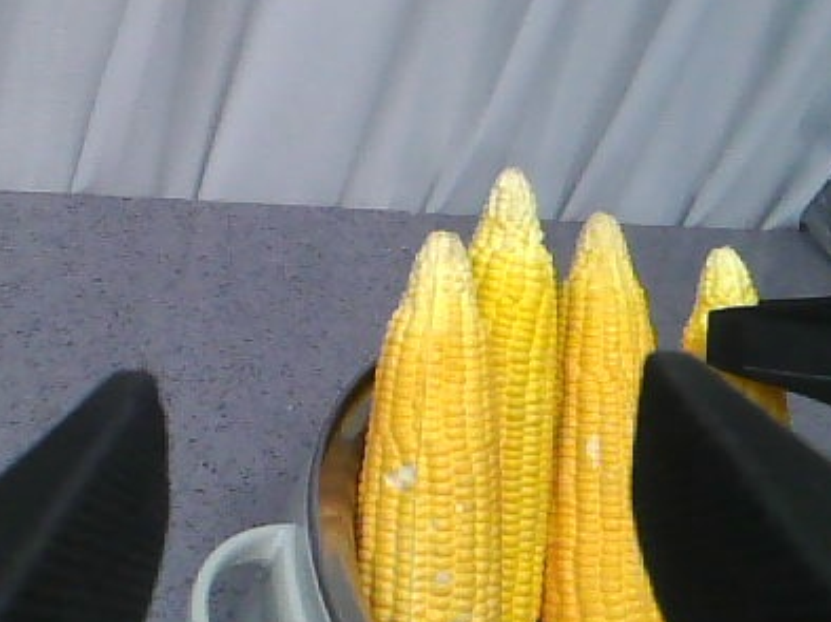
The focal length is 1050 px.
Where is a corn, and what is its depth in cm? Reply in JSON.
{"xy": [429, 538], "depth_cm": 33.9}
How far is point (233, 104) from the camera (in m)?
0.693
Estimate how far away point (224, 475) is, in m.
0.516
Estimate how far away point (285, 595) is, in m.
0.318
